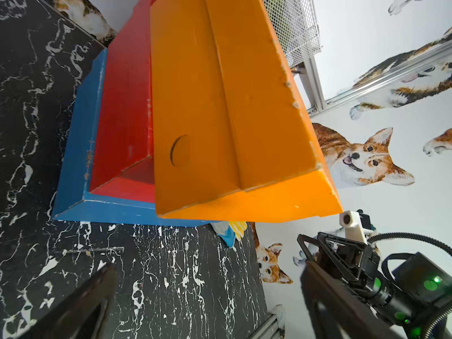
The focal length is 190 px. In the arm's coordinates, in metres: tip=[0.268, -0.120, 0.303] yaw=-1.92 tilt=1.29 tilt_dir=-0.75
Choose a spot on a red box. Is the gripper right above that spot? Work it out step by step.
Red box: pixel (121, 178)
Where the gripper would land: (21, 294)
Gap right in the image ≈ -0.006 m (as if seen from straight overhead; perspective puts the point's pixel right of the landing spot)
Gap up in the image ≈ 0.090 m
Image right, in the arm's axes = (cos(yaw), sin(yaw)) = (cos(-1.92), sin(-1.92)) = (-0.342, -0.940)
Image up, in the arm's axes = (-sin(yaw), cos(yaw)) = (0.940, -0.342)
Move = gap right * image right + gap up * image up = -0.006 * (-0.342, -0.940) + 0.090 * (0.940, -0.342) = (0.087, -0.025) m
Goal = tip + move = (0.268, -0.120) + (0.087, -0.025) = (0.355, -0.145) m
Length of the move = sqrt(0.087^2 + (-0.025)^2) = 0.091 m
Lined up (within 0.02 m)? 0.091 >= 0.02, so no
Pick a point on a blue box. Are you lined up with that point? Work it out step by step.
Blue box: pixel (78, 205)
Where the gripper would land: (21, 294)
Gap right in the image ≈ -0.006 m (as if seen from straight overhead; perspective puts the point's pixel right of the landing spot)
Gap up in the image ≈ 0.085 m
Image right, in the arm's axes = (cos(yaw), sin(yaw)) = (cos(-1.92), sin(-1.92)) = (-0.342, -0.940)
Image up, in the arm's axes = (-sin(yaw), cos(yaw)) = (0.940, -0.342)
Move = gap right * image right + gap up * image up = -0.006 * (-0.342, -0.940) + 0.085 * (0.940, -0.342) = (0.082, -0.023) m
Goal = tip + move = (0.268, -0.120) + (0.082, -0.023) = (0.350, -0.143) m
Length of the move = sqrt(0.082^2 + (-0.023)^2) = 0.085 m
Lined up (within 0.02 m)? 0.085 >= 0.02, so no
